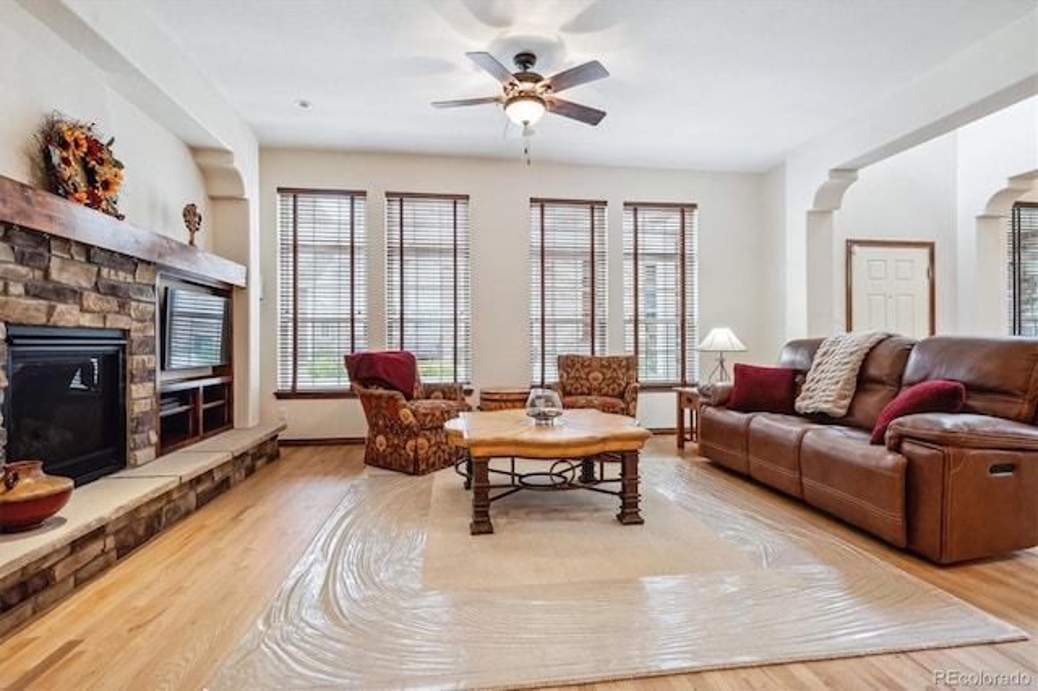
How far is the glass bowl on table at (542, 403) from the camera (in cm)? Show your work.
Opposite edges: (544, 387), (544, 425)
Real span ≈ 24.1 cm
Span in pixels = 425 - 387 = 38 px
Focal length ≈ 500 px
Depth = focal length * real span / span in pixels = 500 * 24.1 / 38 = 317.1 cm
